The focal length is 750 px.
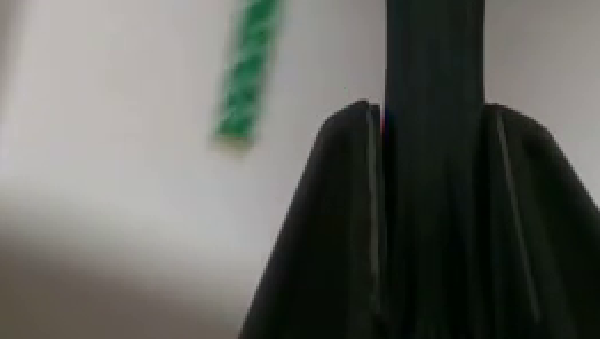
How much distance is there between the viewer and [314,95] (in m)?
0.29

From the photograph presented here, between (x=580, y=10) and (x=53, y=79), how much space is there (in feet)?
0.69

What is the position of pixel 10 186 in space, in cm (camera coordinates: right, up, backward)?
(-11.6, -0.7, -31.6)

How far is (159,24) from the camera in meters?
0.30

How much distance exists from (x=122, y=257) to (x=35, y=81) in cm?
7.8

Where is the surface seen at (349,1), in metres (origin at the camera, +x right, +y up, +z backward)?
(0.019, 0.065, -0.288)

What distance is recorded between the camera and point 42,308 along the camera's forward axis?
1.053 feet

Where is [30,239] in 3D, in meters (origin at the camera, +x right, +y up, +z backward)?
(-0.109, -0.028, -0.318)

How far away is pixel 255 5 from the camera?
11.35 inches

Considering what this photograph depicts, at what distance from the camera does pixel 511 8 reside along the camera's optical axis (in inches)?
11.19

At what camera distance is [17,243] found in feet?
1.05

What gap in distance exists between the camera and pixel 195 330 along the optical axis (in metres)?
0.31

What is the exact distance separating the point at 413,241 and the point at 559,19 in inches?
7.82

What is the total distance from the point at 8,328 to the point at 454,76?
0.856 feet

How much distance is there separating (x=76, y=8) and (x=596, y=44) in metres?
0.20

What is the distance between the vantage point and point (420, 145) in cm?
11.8

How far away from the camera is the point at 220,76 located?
0.984 ft

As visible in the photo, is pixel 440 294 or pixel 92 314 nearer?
pixel 440 294

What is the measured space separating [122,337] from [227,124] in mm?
99

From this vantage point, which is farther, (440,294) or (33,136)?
(33,136)
